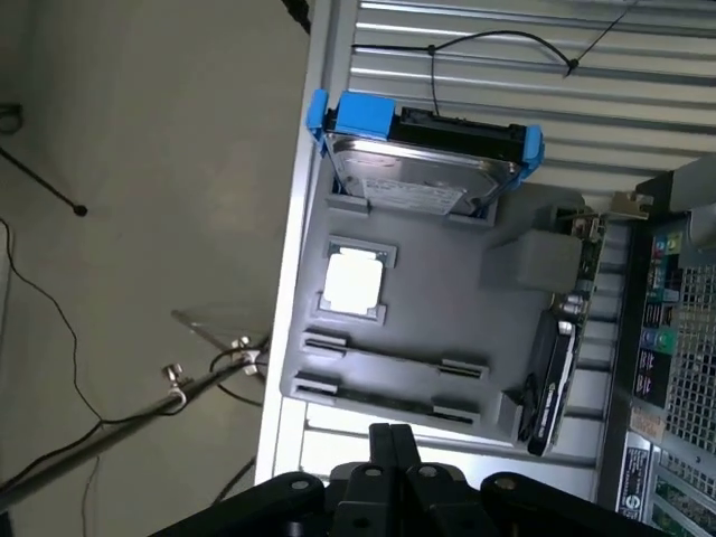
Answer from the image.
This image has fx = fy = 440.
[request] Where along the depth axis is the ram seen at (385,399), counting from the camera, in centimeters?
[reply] About 35.4 cm.
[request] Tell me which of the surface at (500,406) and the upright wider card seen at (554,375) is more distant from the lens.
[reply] The surface at (500,406).
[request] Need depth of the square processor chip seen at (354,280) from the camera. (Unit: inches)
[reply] About 13.7 in.
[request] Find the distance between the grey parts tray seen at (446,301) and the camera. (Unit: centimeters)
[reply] About 35.5 cm.
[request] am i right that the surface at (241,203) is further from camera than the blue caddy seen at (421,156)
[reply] Yes.
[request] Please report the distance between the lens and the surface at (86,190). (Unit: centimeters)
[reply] About 128.8 cm.
